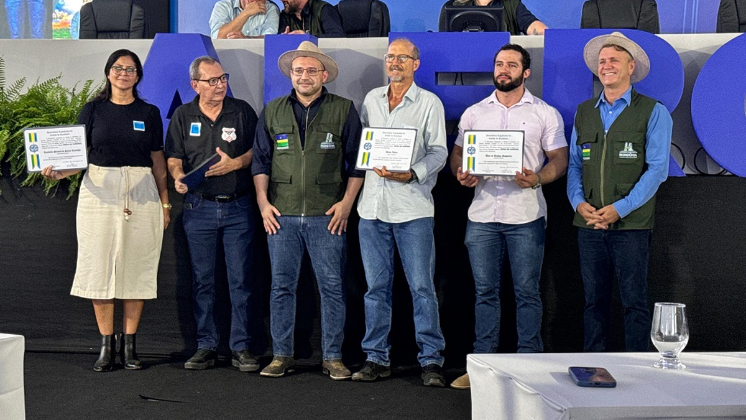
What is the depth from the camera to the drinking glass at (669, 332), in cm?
207.4
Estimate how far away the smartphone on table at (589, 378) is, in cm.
187.2
